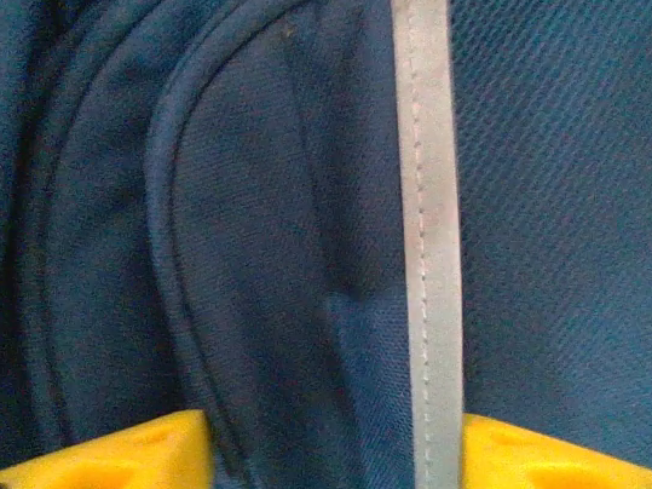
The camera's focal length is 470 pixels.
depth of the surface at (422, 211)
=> About 8 cm.
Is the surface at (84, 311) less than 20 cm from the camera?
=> Yes.
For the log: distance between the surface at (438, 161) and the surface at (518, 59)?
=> Close to 2 cm.
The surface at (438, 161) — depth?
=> Its depth is about 8 cm.
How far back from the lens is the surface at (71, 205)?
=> Somewhere near 9 cm.
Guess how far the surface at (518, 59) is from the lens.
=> Roughly 8 cm from the viewpoint.
